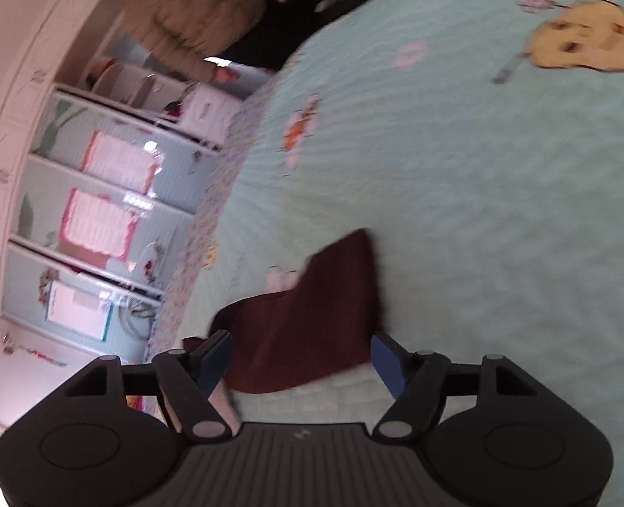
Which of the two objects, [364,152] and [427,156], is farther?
[364,152]

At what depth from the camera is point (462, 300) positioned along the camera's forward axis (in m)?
0.149

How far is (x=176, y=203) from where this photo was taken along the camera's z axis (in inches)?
89.19

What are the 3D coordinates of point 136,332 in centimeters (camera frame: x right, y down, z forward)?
(-153.1, 68.4, 238.5)

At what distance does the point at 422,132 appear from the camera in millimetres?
219

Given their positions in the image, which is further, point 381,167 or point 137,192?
point 137,192

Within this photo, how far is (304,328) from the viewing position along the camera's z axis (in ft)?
0.810

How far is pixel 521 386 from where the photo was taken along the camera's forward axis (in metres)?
0.065

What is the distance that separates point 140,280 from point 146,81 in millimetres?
1693

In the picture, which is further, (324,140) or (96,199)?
(96,199)

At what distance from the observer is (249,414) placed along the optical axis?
1.012ft

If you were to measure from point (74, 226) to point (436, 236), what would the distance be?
263.2 centimetres

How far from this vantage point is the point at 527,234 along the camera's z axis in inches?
4.99

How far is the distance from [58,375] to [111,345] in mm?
644

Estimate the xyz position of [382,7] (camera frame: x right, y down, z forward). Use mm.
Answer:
(106, -363, 352)

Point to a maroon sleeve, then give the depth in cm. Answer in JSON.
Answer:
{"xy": [315, 316], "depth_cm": 24.2}

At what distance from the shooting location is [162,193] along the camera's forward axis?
7.233 feet

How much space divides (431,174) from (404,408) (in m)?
0.173
